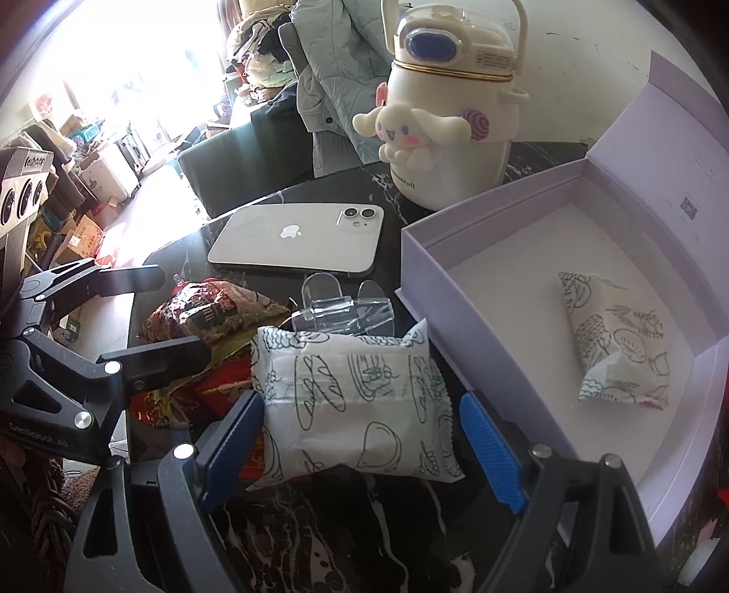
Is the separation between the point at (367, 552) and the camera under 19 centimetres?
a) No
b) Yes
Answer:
b
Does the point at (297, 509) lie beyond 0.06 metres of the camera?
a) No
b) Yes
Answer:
b
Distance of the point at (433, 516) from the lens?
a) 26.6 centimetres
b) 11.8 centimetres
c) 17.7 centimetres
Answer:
b
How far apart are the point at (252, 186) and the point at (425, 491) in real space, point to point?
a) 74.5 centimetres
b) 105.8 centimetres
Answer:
b
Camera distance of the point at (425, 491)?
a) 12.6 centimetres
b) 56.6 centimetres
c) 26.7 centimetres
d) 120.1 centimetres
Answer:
a
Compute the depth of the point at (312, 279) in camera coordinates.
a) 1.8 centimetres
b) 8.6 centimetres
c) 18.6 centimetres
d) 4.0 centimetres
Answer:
c
